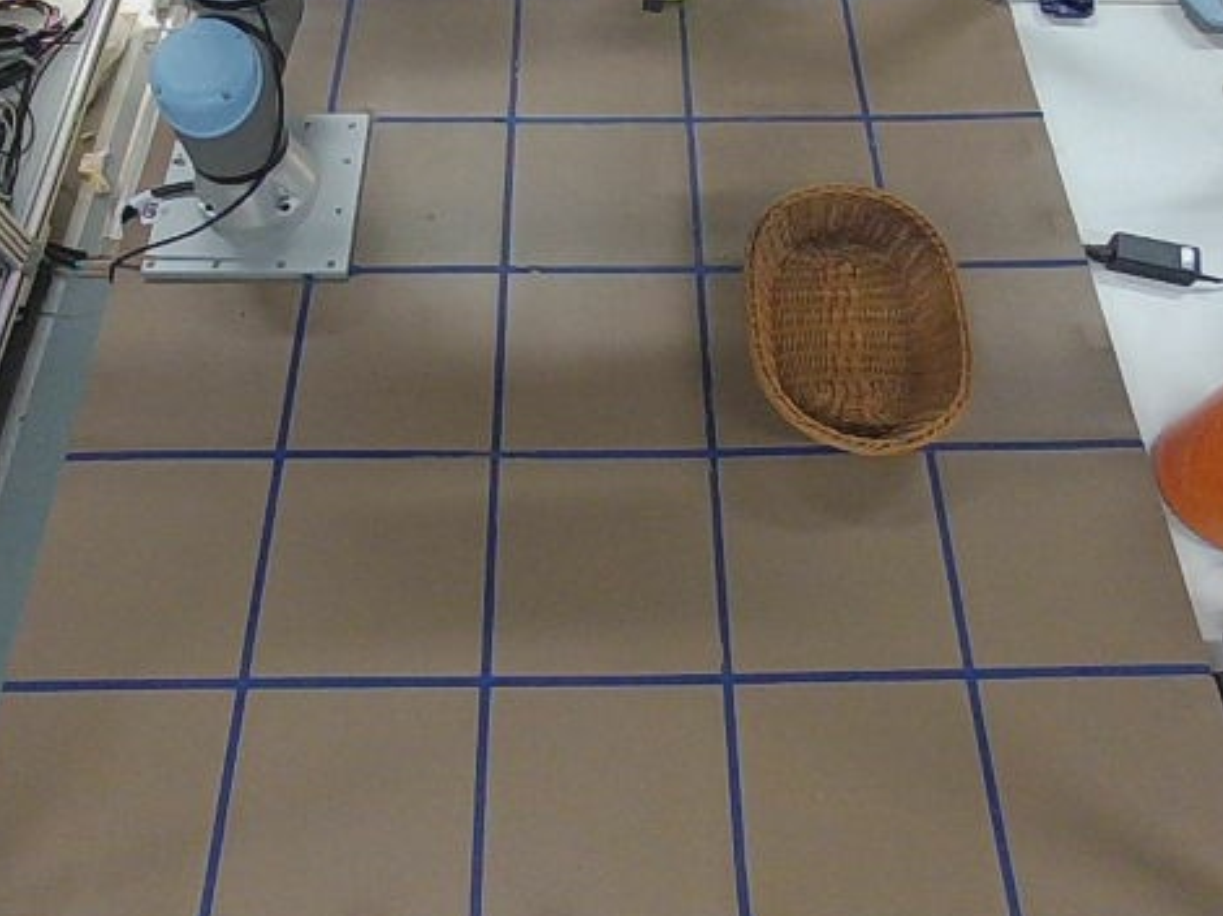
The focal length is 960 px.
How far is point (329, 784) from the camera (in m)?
0.905
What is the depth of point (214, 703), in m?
0.938
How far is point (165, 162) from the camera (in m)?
1.257
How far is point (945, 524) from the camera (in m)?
1.020
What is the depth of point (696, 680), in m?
0.946
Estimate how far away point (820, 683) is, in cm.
94.4
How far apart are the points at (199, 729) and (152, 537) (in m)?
0.209
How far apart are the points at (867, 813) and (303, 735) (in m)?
0.538
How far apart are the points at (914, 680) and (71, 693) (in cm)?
82.7
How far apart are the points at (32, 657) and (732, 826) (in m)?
0.704
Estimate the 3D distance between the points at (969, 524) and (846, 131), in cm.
54.4
